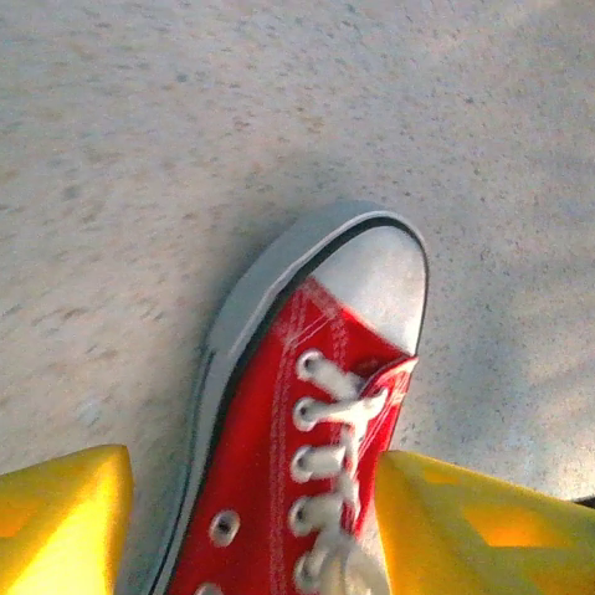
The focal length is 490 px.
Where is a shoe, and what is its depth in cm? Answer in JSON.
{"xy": [311, 348], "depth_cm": 16.1}
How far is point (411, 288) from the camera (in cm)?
18.9
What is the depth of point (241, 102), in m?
0.196
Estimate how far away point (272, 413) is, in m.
0.155
